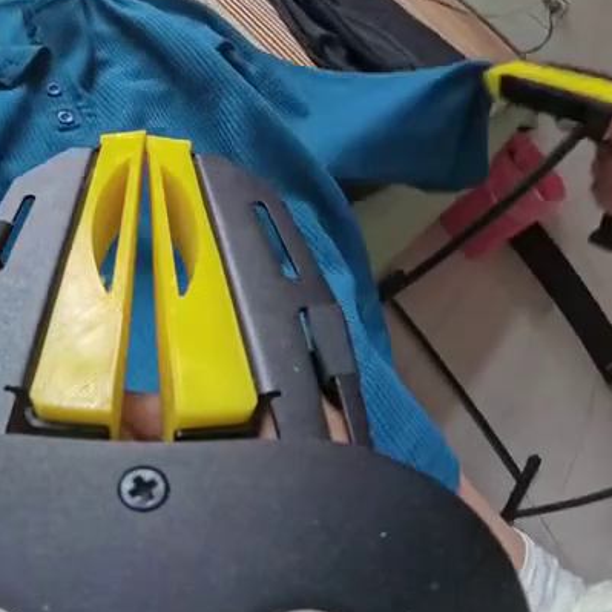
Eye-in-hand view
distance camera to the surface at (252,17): 0.521 metres
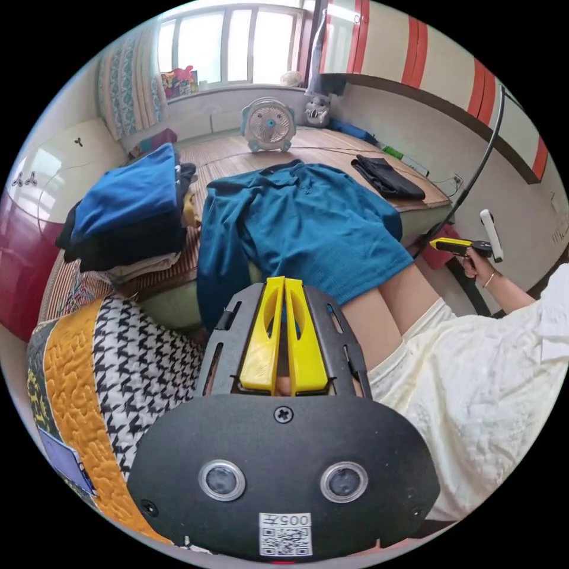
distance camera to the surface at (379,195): 0.605 metres
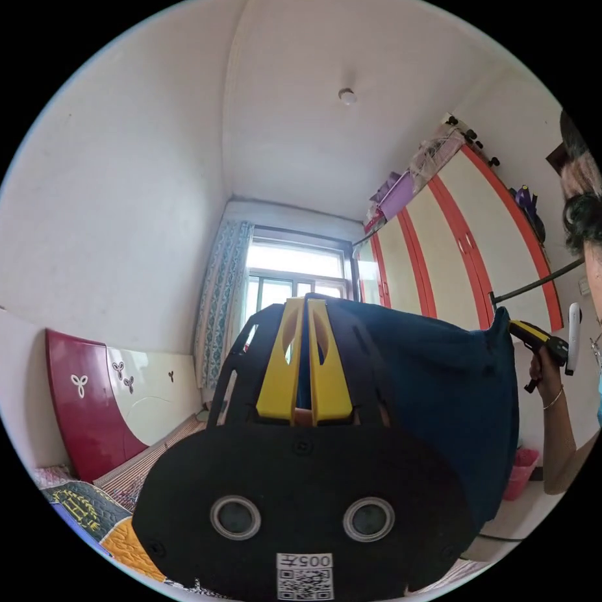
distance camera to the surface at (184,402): 1.321 metres
